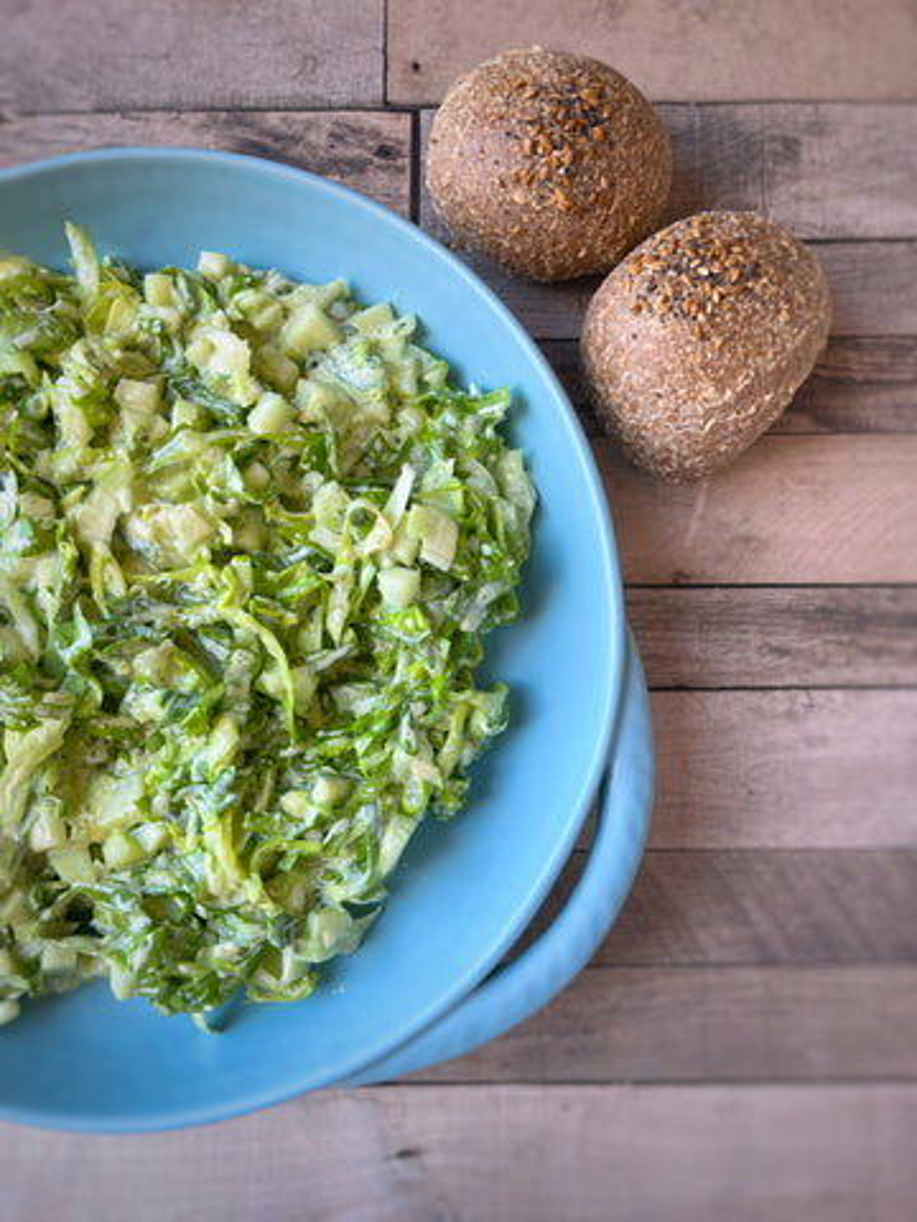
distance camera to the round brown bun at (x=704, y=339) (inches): 18
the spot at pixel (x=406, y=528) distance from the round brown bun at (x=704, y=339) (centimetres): 12
